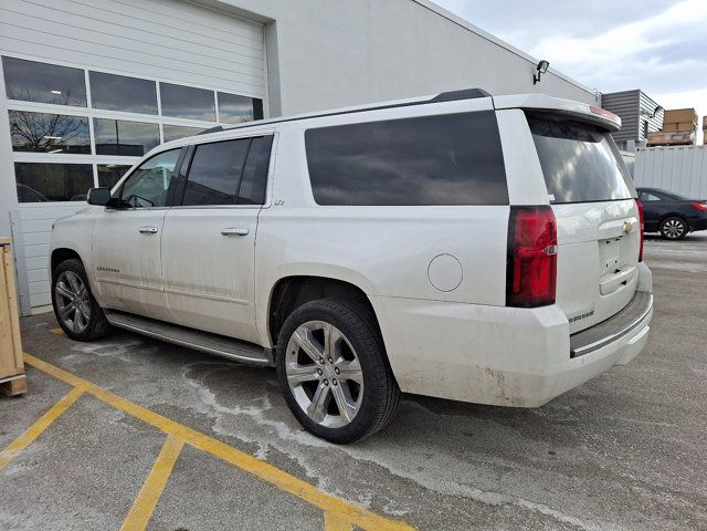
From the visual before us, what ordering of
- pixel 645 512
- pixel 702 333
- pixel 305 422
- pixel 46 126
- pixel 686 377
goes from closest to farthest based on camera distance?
pixel 645 512 < pixel 305 422 < pixel 686 377 < pixel 702 333 < pixel 46 126

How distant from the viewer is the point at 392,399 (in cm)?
303

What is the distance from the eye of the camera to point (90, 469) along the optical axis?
299 cm

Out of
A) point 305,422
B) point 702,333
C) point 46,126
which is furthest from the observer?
point 46,126

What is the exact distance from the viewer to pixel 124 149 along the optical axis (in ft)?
27.0

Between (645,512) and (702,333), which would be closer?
(645,512)

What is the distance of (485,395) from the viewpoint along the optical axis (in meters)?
2.69

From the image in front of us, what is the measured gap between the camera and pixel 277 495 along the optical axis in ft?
8.89

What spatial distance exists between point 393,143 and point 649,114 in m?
34.3

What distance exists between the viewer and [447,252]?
265cm

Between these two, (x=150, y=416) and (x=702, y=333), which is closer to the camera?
(x=150, y=416)

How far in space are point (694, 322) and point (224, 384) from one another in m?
5.29

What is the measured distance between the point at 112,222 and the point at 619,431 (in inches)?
172

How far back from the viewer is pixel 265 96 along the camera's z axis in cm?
1046

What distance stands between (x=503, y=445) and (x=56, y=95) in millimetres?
7412

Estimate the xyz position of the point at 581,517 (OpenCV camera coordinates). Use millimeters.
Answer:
(1077, 1186, 2502)

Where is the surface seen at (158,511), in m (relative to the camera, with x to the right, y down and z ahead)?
(-0.96, 1.21, 2.60)

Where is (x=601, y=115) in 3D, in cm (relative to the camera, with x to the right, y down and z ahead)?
(147, -89, 314)

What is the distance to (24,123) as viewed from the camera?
709 centimetres

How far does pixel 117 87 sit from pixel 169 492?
7123mm

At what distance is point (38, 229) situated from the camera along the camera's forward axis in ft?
23.8

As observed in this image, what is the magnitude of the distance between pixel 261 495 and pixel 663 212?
51.0 ft

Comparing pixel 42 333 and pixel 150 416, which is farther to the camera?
pixel 42 333
